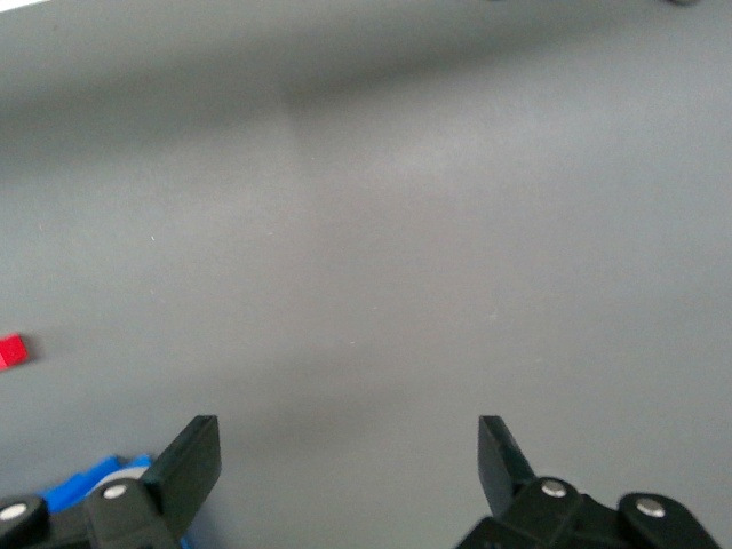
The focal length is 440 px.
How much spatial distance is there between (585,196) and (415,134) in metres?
0.229

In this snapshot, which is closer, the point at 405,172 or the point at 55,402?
the point at 405,172

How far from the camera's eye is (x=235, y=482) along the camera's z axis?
60.7 cm

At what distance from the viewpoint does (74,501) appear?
0.528 m

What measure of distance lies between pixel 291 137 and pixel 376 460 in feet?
1.449

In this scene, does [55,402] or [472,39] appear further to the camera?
[55,402]

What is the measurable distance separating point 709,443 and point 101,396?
832mm

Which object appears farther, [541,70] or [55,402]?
[55,402]

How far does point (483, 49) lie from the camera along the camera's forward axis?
0.541 metres

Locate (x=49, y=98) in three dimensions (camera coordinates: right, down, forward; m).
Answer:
(-0.402, -0.224, 0.553)

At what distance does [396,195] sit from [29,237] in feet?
1.586

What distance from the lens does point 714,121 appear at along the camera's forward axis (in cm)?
54.7

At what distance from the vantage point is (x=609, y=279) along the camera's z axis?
1.883 ft

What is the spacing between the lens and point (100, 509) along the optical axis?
0.099 meters

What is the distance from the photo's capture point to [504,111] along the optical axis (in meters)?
0.548

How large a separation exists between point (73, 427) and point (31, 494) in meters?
0.118

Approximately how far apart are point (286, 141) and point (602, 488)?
0.630m

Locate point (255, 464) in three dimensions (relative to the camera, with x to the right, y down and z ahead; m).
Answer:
(-0.156, 0.259, 0.605)

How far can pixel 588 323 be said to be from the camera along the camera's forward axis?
22.87 inches

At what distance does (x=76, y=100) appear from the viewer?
55.2 centimetres

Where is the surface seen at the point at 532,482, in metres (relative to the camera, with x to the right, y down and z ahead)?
(0.040, 0.051, 0.108)
